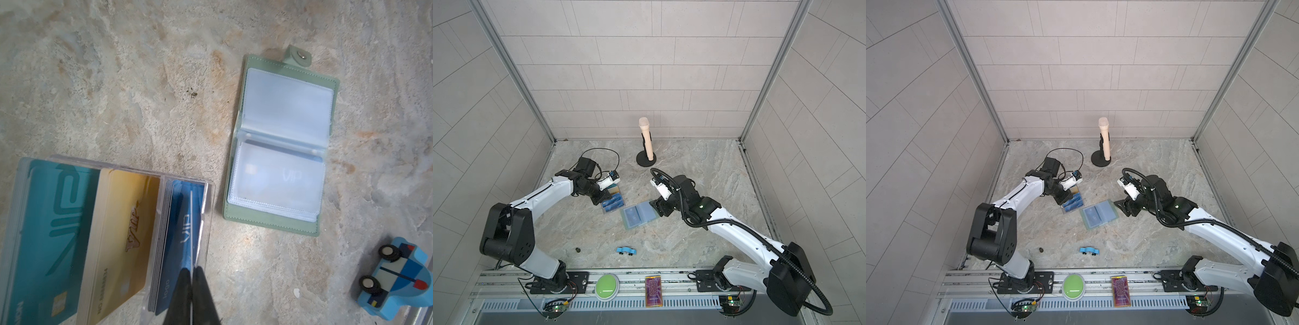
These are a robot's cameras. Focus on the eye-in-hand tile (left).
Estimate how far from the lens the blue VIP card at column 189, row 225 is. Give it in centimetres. ~14.0 centimetres
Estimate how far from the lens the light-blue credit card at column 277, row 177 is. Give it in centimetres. ~18.9 centimetres
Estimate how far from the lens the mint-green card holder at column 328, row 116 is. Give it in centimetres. ~21.3 centimetres
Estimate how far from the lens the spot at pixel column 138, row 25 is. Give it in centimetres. ~17.6 centimetres
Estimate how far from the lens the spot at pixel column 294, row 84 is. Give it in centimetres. ~20.6 centimetres
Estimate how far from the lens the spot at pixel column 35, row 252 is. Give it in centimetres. ~7.9 centimetres
